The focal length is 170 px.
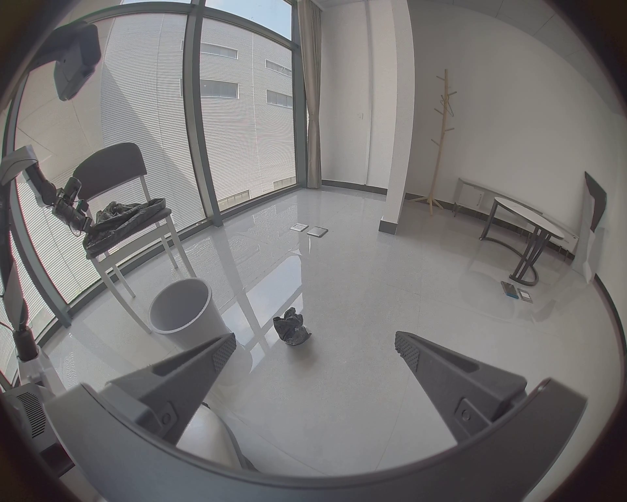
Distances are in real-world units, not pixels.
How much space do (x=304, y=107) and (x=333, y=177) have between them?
1.11 m

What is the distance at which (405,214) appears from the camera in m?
1.62

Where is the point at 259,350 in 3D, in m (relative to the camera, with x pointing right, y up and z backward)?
(-0.197, -0.361, -0.552)

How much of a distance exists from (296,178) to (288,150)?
45.3cm

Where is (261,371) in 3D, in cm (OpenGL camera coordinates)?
(-17.7, -40.6, -48.5)

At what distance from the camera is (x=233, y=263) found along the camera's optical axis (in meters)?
0.98

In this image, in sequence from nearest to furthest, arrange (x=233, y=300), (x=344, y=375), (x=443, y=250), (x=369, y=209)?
(x=344, y=375)
(x=233, y=300)
(x=443, y=250)
(x=369, y=209)

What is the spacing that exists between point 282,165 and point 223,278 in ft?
6.05

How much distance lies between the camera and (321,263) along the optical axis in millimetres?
972

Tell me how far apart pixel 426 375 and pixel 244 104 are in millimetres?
2198

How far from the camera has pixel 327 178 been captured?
8.408 feet

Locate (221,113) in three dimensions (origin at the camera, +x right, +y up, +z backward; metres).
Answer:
(-0.867, 1.308, -1.196)

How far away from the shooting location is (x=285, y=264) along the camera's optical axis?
96.7 cm

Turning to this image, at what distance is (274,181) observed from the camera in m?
2.12

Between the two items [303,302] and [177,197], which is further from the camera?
[177,197]

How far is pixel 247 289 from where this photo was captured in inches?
31.58

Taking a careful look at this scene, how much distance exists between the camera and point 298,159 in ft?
7.56

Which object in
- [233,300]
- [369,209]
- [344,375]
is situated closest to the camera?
[344,375]

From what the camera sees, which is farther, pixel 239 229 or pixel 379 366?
pixel 239 229

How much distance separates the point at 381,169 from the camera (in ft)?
6.93

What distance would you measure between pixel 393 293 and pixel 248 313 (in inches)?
26.76

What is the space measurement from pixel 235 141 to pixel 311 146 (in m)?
1.09

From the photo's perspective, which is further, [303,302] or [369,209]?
[369,209]
